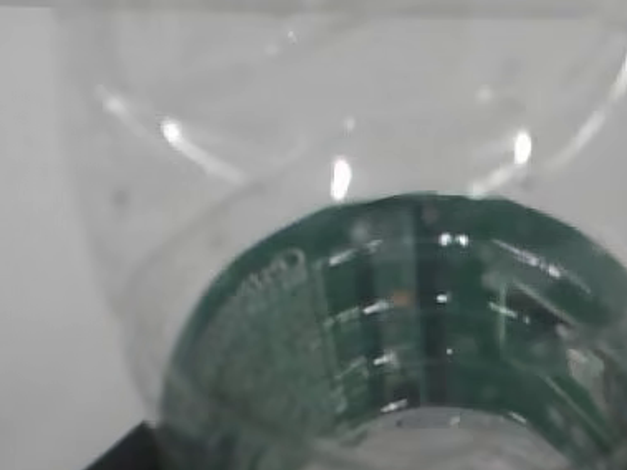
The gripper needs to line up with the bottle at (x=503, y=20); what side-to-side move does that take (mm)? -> 44 mm to the right
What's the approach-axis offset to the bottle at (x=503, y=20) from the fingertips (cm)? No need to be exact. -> approx. 27 cm
